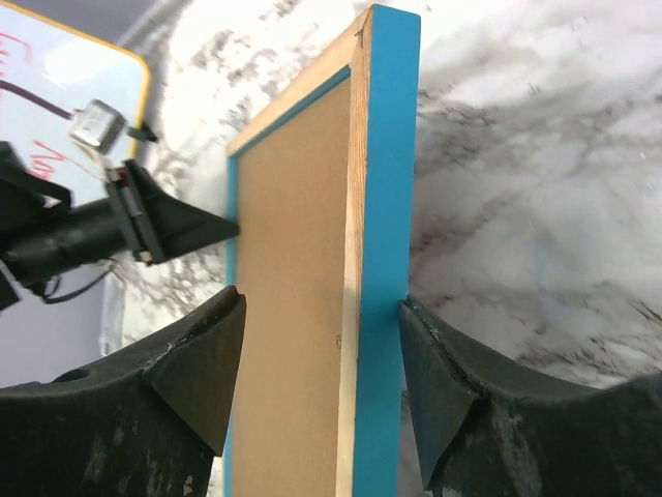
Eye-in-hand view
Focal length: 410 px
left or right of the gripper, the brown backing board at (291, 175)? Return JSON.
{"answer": "left"}
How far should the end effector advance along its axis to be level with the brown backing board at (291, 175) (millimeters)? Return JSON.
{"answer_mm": 120}
